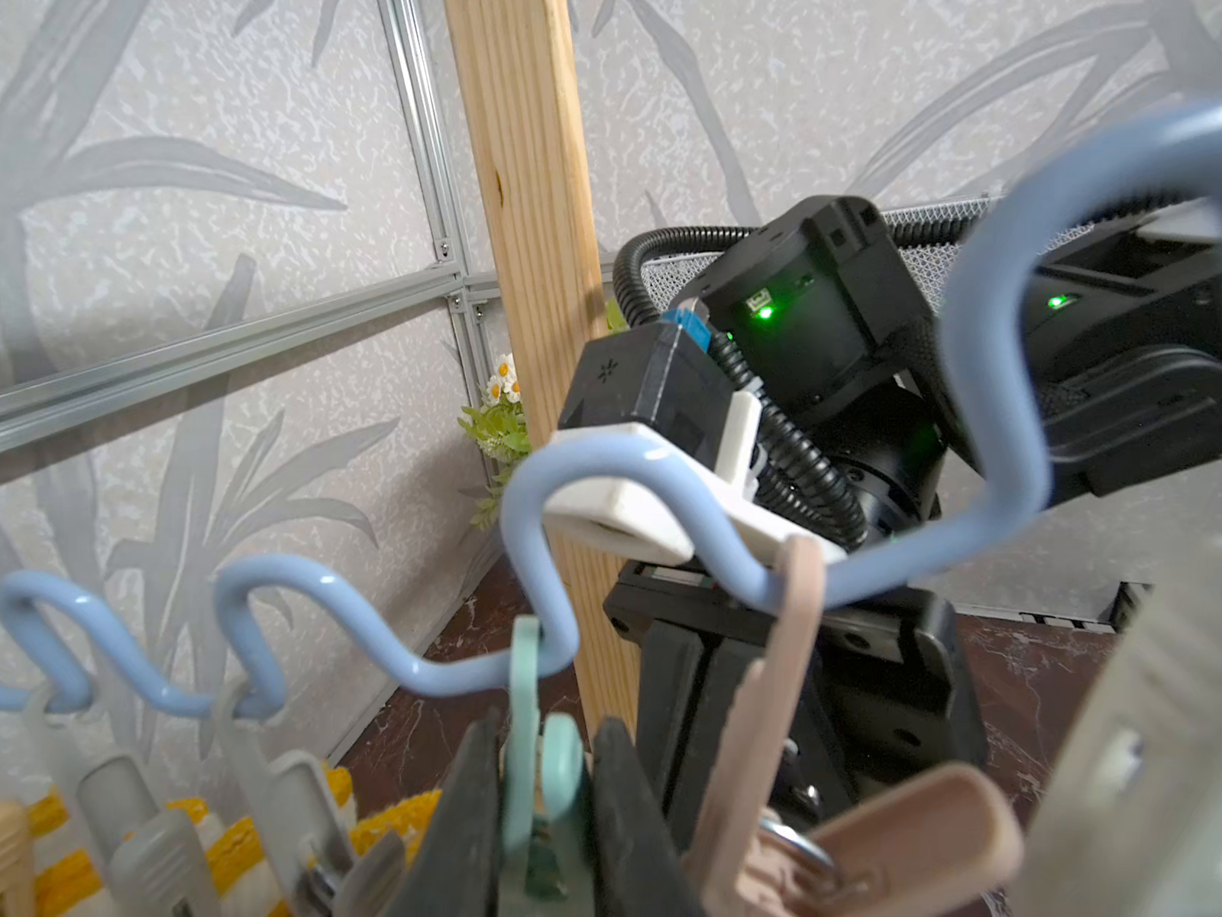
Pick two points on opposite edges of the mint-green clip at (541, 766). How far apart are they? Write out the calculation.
Physical size ≈ 1.2 cm
Opposite edges: (504, 766), (584, 766)
Apparent size = 584 - 504 = 80 px
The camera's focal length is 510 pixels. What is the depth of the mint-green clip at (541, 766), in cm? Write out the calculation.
Depth = focal length · physical size / apparent size = 510 · 1.2 / 80 = 7.7 cm
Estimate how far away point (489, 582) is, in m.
0.72
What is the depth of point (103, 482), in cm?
37.1
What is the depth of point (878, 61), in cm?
45.2
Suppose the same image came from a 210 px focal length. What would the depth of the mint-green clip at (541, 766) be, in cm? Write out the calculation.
Depth = focal length · physical size / apparent size = 210 · 1.2 / 80 = 3.1 cm
